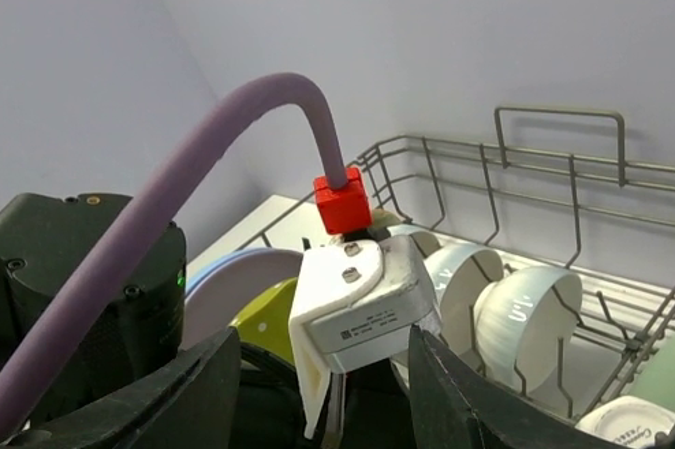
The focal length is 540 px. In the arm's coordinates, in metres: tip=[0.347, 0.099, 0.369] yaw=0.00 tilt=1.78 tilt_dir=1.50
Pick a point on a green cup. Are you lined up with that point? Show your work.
Green cup: pixel (668, 380)
Where the gripper would land if lowered straight down: (322, 341)
Error right in the picture ≈ 0.151 m
Error up in the picture ≈ 0.133 m, ignoring height (the point only appears below the landing spot because of the viewpoint)
Picture right, in the arm's axes = (cos(yaw), sin(yaw)) = (cos(0.00), sin(0.00)) = (1.000, 0.000)
Picture up, in the arm's axes = (-sin(yaw), cos(yaw)) = (0.000, 1.000)
Move = error right × picture right + error up × picture up = 0.151 × (1.000, 0.000) + 0.133 × (0.000, 1.000) = (0.151, 0.133) m
New position = tip + move = (0.347, 0.099) + (0.151, 0.133) = (0.498, 0.232) m
Length of the move = √(0.151² + 0.133²) = 0.201 m
Lined up (within 0.02 m)? 0.201 ≥ 0.02, so no
